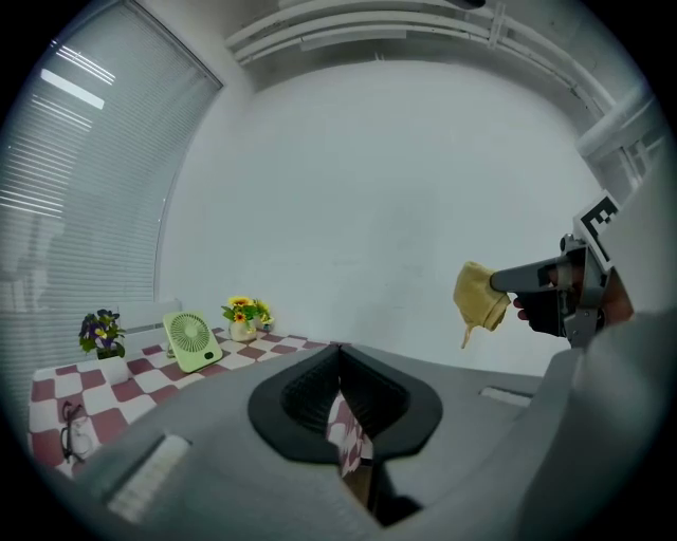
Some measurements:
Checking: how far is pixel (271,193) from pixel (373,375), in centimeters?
75.9
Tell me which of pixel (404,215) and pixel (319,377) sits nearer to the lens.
pixel (319,377)
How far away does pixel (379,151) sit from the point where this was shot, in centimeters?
56.0
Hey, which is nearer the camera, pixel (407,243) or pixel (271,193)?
pixel (407,243)
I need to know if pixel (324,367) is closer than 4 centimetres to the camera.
No
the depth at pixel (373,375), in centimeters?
7.1
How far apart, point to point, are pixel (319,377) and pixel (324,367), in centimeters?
0.7
